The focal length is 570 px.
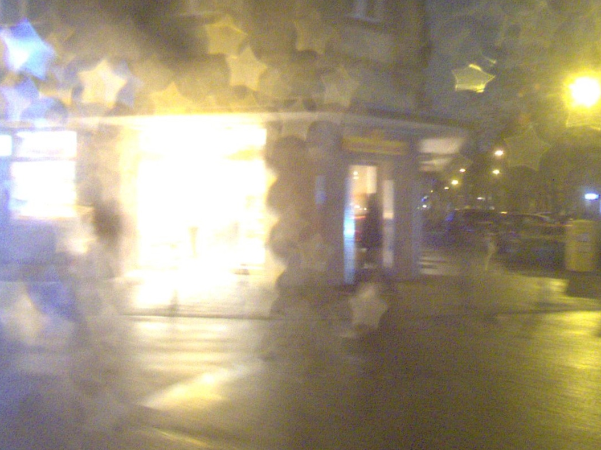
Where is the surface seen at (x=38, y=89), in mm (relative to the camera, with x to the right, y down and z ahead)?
(-5421, -2727, 11562)

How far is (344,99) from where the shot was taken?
35.5 feet

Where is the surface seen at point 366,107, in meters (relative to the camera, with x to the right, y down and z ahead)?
(1.09, -1.90, 9.42)

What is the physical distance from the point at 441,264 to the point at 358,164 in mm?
5712

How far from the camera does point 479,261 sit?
56.9ft

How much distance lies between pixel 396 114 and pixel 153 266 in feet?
18.9

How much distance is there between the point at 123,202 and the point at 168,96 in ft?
7.24

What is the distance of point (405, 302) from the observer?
9.45m

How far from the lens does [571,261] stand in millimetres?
15609

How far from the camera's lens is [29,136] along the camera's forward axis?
12.3 m

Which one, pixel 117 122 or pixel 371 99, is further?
pixel 371 99

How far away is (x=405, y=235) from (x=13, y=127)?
8083 mm

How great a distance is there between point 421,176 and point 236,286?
449 cm

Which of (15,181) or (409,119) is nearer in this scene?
(409,119)

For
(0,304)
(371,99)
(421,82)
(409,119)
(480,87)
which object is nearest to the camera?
(0,304)

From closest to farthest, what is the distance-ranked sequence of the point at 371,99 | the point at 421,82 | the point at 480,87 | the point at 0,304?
the point at 0,304 < the point at 371,99 < the point at 421,82 < the point at 480,87

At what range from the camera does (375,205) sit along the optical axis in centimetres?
977

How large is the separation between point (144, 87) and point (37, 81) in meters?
2.42

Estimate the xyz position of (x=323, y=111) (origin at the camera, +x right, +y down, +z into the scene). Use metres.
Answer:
(0.38, -1.85, 9.41)

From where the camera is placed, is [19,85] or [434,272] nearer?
[19,85]

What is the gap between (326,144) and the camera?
10412 mm

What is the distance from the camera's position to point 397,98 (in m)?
11.5

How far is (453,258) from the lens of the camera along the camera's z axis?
17893 mm
